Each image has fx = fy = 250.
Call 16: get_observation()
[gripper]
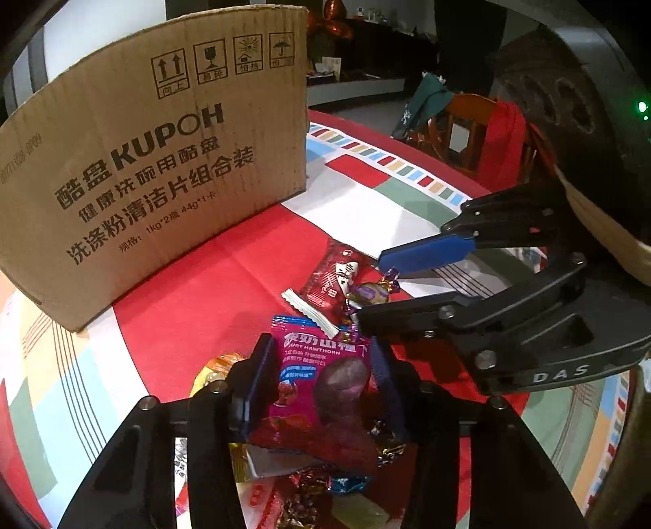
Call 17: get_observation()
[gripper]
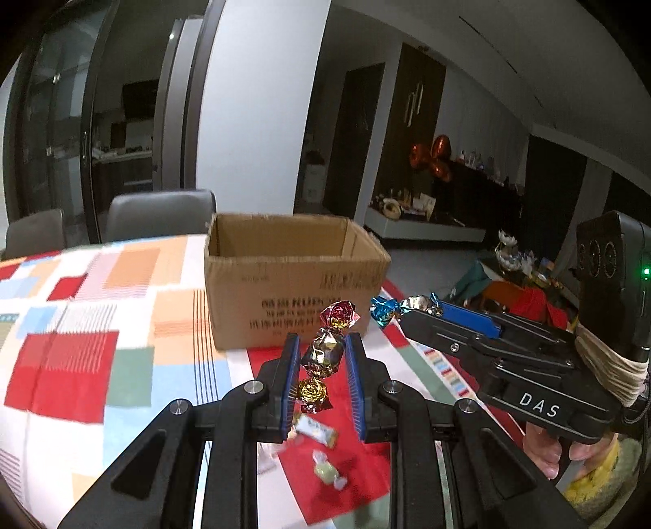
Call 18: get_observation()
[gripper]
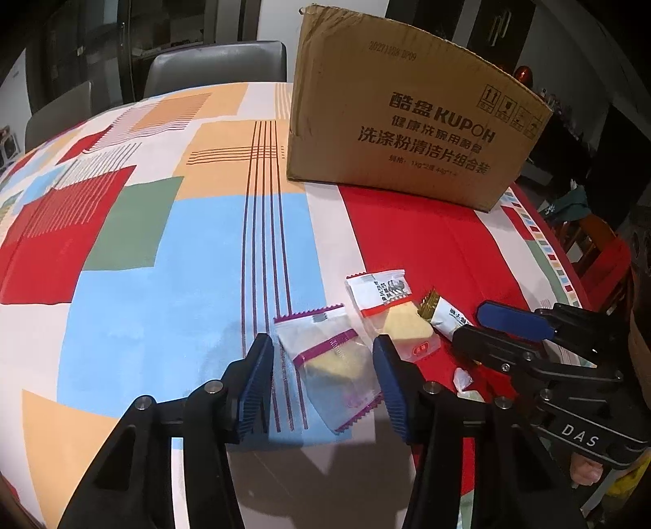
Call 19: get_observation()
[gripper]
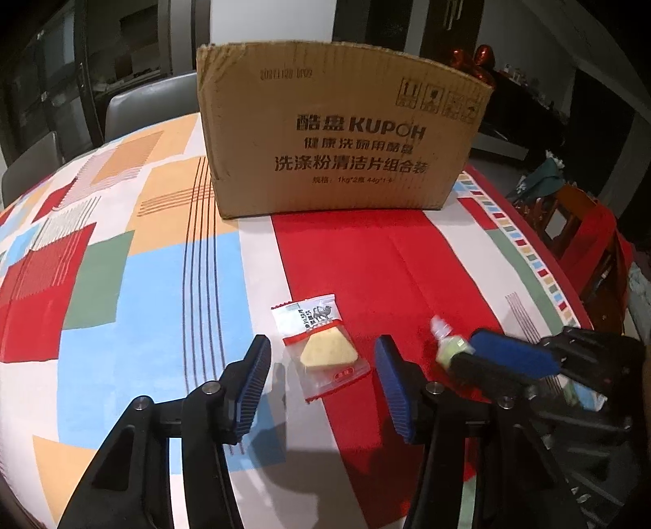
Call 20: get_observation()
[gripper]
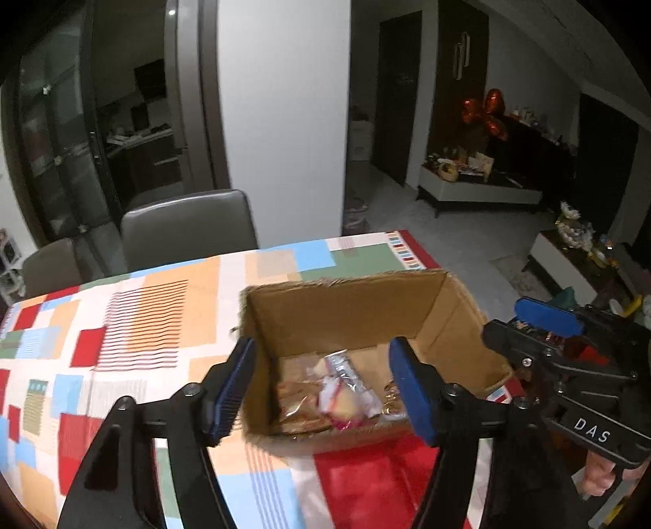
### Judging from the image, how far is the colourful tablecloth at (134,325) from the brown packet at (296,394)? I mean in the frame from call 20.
around 34.5 centimeters

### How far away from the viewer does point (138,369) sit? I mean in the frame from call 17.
around 26.1 centimeters

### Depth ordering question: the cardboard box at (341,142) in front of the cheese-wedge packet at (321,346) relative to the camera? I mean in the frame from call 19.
no

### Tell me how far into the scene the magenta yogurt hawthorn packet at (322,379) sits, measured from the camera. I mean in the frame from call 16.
around 9.8 centimeters

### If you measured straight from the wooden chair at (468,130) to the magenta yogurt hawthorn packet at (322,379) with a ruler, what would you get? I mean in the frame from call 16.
around 55.3 centimeters

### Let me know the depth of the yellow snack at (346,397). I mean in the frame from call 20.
around 28.2 centimeters

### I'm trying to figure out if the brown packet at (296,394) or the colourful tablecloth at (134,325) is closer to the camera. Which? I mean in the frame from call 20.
the brown packet

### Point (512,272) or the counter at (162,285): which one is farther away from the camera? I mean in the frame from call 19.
point (512,272)

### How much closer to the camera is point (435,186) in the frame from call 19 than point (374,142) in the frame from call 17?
219.6 centimeters

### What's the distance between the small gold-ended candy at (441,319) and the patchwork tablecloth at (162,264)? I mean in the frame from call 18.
around 18.2 centimeters

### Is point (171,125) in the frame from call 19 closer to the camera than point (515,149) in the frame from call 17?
yes

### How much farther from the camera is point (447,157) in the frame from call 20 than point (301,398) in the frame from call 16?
191.9 centimeters

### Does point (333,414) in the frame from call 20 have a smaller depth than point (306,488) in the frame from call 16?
no

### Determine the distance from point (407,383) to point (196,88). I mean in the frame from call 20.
around 135.8 centimeters

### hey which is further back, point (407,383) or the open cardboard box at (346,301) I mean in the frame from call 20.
the open cardboard box at (346,301)

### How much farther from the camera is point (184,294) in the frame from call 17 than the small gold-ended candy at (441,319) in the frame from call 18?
28.0 centimeters

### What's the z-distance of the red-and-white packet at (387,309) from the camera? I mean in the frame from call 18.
around 14.1 centimeters

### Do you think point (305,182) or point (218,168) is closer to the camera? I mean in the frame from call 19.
point (218,168)

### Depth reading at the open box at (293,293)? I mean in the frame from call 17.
around 30.3 centimeters

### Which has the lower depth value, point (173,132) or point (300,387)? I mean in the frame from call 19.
point (300,387)

